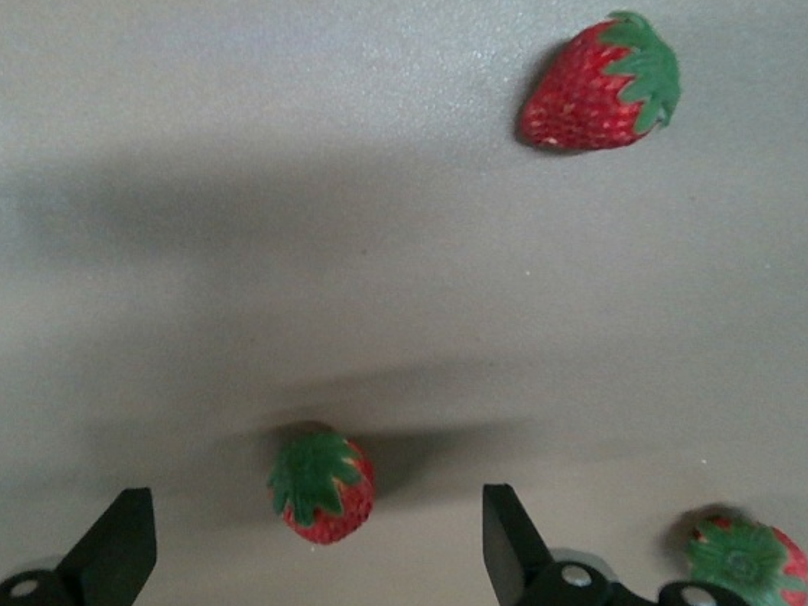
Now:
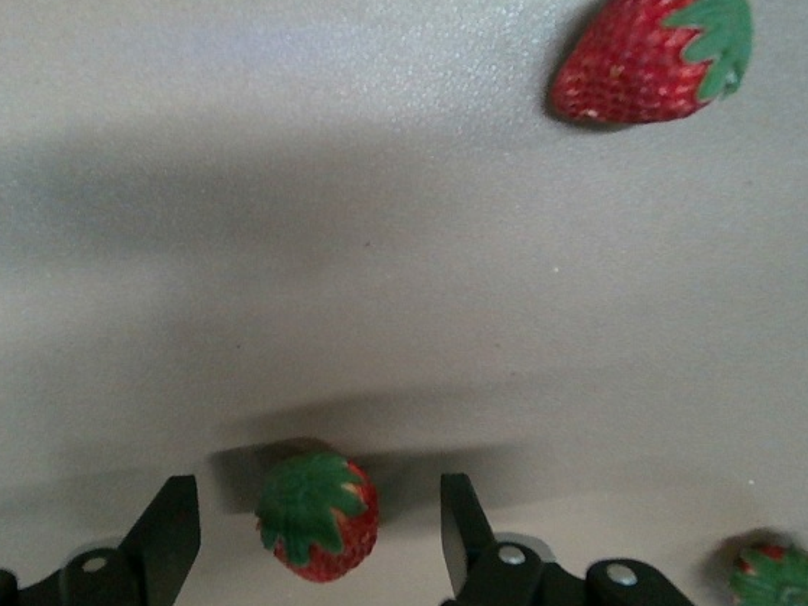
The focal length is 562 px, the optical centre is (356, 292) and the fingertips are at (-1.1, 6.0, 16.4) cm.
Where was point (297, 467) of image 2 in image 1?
[303, 443]
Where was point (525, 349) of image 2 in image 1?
[502, 342]
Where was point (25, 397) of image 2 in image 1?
[67, 383]
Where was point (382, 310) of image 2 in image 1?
[377, 307]
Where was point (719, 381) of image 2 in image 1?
[672, 370]
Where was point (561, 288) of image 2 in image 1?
[532, 289]
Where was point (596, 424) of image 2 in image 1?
[567, 408]
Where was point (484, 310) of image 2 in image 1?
[466, 308]
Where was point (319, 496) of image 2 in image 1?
[322, 468]
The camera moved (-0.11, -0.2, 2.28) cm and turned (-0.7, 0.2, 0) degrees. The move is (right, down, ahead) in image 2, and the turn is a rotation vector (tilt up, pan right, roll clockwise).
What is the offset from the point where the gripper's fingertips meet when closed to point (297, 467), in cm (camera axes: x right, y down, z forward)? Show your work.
Same point in image 1: (303, 443)
Lens distortion: small
Corrected for the turn = (303, 443) rotated by (0.7, -0.2, 0) degrees = (301, 436)
Shift in y = 436 − 467 = -31 px
Pixels from centre = 436 − 292 = 144 px
Depth = (focal length × move down − pixels from centre × move ahead) ÷ shift = (562 × (-0.2) − 144 × 2.28) ÷ (-31) = (-112.4 − 328.32) ÷ (-31) = -440.72 ÷ (-31) = 14.2 cm
Right of the camera = (x − centre x) × depth ÷ focal length = (297 − 356) × 14.2 ÷ 562 = -1.5 cm
Down from the camera = (y − centre y) × depth ÷ focal length = (467 − 292) × 14.2 ÷ 562 = 4.4 cm
From the fingertips = (right, down, depth) − fingertips = (-1.5, 4.4, 14.2) − (-1.1, 6.0, 16.4) = (-0.4, -1.6, -2.2) cm
Is that point where the fingertips would close? maybe
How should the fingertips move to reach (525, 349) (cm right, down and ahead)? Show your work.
Same point in image 1: (502, 342)
Lens distortion: small
Corrected for the turn = (502, 342) rotated by (0.7, -0.2, 0) degrees = (500, 335)
Shift in x = 500 − 525 = -25 px
Pixels from centre = 500 − 356 = 144 px
Depth = (focal length × move right − pixels from centre × move ahead) ÷ shift = (562 × (-0.11) − 144 × 2.28) ÷ (-25) = (-61.82 − 328.32) ÷ (-25) = -390.14 ÷ (-25) = 15.6 cm
Right of the camera = (x − centre x) × depth ÷ focal length = (525 − 356) × 15.6 ÷ 562 = 4.7 cm
Down from the camera = (y − centre y) × depth ÷ focal length = (349 − 292) × 15.6 ÷ 562 = 1.6 cm
From the fingertips = (right, down, depth) − fingertips = (4.7, 1.6, 15.6) − (-1.1, 6.0, 16.4) = (5.8, -4.4, -0.8) cm
Is that point where the fingertips would close? no
